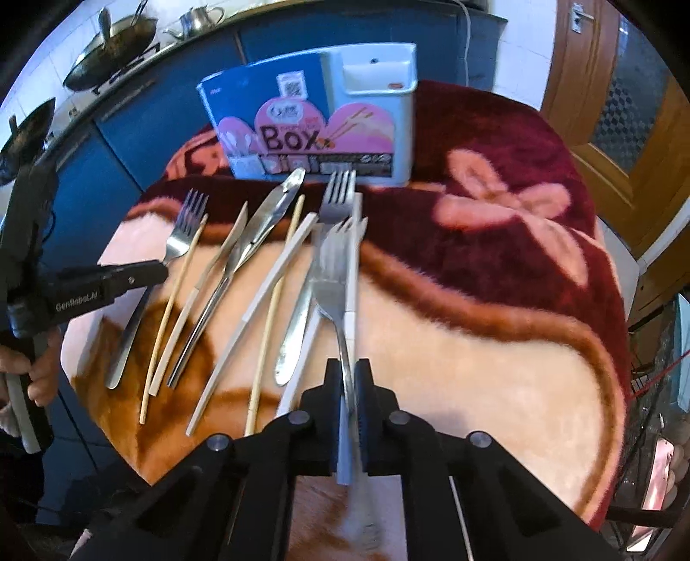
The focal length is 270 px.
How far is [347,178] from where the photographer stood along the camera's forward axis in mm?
205

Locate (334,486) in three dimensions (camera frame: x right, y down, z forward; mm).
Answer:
(-6, 100, 116)

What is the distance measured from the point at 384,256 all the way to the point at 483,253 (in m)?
0.070

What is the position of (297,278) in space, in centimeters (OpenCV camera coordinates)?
(-3.2, -1.4, 17.5)

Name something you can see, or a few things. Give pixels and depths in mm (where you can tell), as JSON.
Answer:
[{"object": "white stick", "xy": [352, 276], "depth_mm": 163}, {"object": "wooden door", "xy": [621, 108]}, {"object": "wok", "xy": [112, 34]}]

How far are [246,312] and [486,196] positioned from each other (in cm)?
23.0

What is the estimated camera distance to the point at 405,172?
20.4cm

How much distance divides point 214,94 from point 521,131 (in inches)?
13.91

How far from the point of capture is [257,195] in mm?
221

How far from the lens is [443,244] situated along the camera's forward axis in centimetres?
17.1

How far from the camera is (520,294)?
147 mm

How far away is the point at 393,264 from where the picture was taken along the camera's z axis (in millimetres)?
169

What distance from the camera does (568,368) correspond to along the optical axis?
0.394ft

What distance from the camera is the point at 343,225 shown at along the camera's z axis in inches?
7.38

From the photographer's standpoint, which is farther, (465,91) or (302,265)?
(465,91)

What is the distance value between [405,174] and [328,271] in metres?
0.114

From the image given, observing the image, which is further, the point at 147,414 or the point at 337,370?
the point at 147,414

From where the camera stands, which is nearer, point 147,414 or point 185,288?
point 147,414
